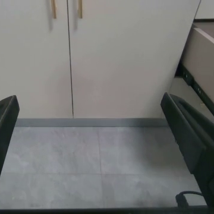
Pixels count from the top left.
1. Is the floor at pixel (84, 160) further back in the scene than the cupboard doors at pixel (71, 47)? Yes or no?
yes
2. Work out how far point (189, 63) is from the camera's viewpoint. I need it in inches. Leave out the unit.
28.9
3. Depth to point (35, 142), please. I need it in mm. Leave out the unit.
906
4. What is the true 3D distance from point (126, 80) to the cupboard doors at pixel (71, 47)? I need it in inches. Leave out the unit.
10.2
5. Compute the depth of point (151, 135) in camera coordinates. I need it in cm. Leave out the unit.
101.8
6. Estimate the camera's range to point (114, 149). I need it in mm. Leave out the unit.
926
